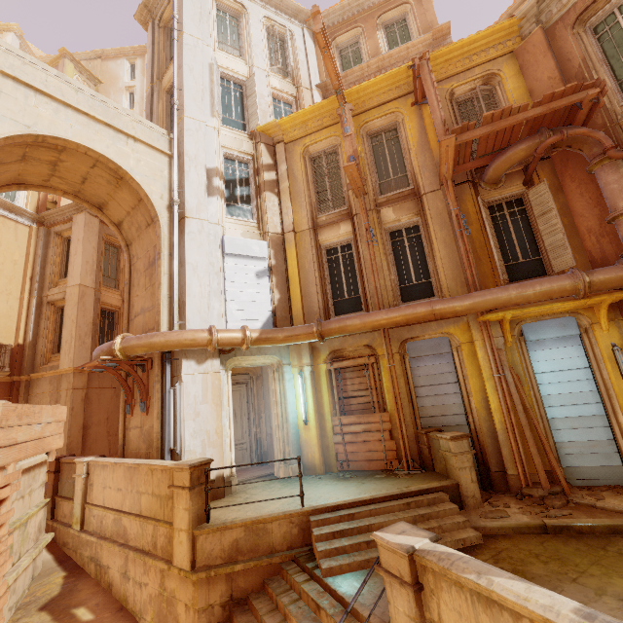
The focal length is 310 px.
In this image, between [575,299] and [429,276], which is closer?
[575,299]

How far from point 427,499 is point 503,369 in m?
3.66

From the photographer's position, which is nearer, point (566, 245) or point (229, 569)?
point (229, 569)

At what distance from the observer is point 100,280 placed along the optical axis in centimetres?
1608

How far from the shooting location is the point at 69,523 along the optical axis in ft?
30.5

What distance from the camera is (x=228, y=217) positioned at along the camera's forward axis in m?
10.6

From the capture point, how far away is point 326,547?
558 cm

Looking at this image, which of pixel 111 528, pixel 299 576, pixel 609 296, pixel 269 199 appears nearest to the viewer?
pixel 299 576

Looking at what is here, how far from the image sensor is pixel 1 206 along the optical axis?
15.1 m

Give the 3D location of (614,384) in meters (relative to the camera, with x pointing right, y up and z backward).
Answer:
(7.04, -1.68, -7.23)

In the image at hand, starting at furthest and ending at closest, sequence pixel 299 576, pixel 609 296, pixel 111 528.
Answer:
pixel 111 528, pixel 609 296, pixel 299 576

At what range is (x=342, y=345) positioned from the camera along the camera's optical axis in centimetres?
973

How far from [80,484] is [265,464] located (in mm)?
5442

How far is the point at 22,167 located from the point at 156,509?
957cm

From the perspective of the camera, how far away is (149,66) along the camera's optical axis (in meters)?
13.6

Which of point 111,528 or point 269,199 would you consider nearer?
point 111,528

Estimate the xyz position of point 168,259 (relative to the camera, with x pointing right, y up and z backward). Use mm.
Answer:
(-4263, 1557, -9312)

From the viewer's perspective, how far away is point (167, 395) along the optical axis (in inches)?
315

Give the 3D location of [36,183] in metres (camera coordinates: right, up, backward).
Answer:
(-8.19, 3.81, -9.28)

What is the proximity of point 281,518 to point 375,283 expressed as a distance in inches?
258

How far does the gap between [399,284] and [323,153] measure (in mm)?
5934

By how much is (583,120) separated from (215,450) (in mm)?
12381

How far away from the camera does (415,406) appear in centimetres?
877
